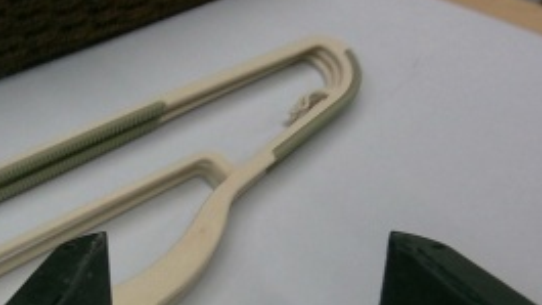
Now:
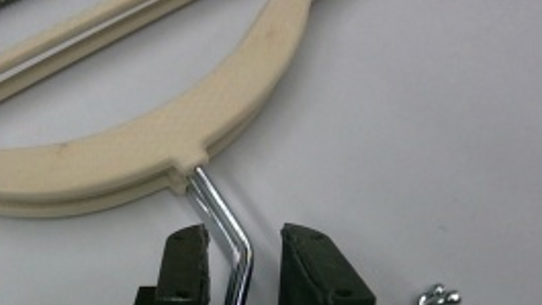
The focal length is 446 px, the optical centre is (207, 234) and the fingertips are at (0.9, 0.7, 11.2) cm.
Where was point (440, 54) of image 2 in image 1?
[320, 237]
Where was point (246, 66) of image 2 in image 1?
[186, 252]
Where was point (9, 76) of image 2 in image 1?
[20, 251]
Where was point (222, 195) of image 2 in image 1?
out of view
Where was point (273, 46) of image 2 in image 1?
[204, 238]
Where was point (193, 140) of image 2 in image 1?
[150, 304]
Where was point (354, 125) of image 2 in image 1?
[261, 289]
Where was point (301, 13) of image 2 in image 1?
[223, 214]
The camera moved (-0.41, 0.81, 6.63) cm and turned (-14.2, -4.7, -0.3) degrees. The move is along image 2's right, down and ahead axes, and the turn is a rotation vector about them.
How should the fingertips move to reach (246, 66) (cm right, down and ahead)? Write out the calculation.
Match in image 1: (186, 252)
Lens distortion: small
Corrected for the turn = (186, 252) rotated by (14.2, 4.7, 0.3) degrees = (223, 140)
Disparity in y = 140 - 66 = 74 px
Pixels from centre = 140 - 234 = -94 px
Depth = (focal length × move down - pixels from centre × move ahead) / disparity = (446 × 0.81 - (-94) × 6.63) / 74 = (361.26 - (-623.22)) / 74 = 984.48 / 74 = 13.3 cm
Right of the camera = (x - centre x) × depth / focal length = (246 - 207) × 13.3 / 446 = 1.2 cm
Down from the camera = (y - centre y) × depth / focal length = (66 - 234) × 13.3 / 446 = -5.0 cm
Offset = (right, down, depth) - fingertips = (1.2, -5.0, 13.3) - (0.9, 0.7, 11.2) = (0.3, -5.7, 2.1) cm
Would closing now pinch that exact spot? no
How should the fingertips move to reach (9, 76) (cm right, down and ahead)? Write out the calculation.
Match in image 1: (20, 251)
Lens distortion: small
Corrected for the turn = (20, 251) rotated by (14.2, 4.7, 0.3) degrees = (59, 139)
Disparity in y = 139 - 76 = 63 px
Pixels from centre = 139 - 234 = -95 px
Depth = (focal length × move down - pixels from centre × move ahead) / disparity = (446 × 0.81 - (-95) × 6.63) / 63 = (361.26 - (-629.85)) / 63 = 991.11 / 63 = 15.7 cm
Right of the camera = (x - centre x) × depth / focal length = (9 - 207) × 15.7 / 446 = -7.0 cm
Down from the camera = (y - centre y) × depth / focal length = (76 - 234) × 15.7 / 446 = -5.6 cm
Offset = (right, down, depth) - fingertips = (-7.0, -5.6, 15.7) - (0.9, 0.7, 11.2) = (-7.9, -6.3, 4.5) cm
Would closing now pinch that exact spot? no
